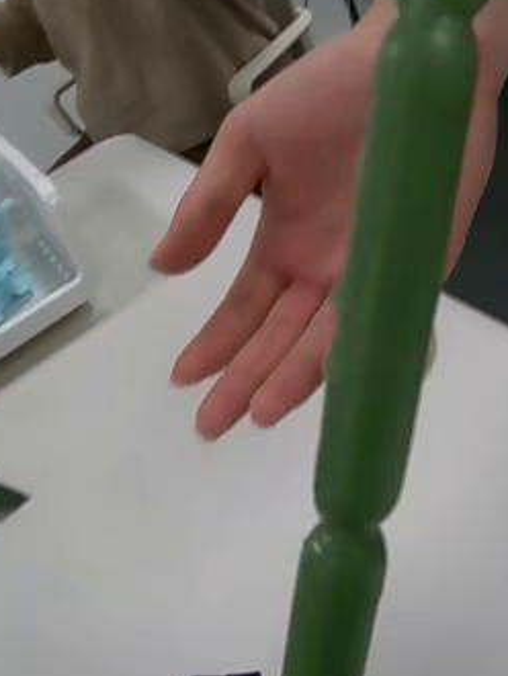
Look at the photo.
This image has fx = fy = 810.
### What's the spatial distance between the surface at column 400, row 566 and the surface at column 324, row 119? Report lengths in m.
0.247 m

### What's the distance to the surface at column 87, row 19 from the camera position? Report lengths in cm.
104.2 cm

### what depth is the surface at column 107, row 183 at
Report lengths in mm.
967 mm

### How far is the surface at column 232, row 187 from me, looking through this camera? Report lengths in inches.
11.8 in

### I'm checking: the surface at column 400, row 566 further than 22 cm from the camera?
yes

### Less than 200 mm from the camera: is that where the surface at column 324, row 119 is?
no

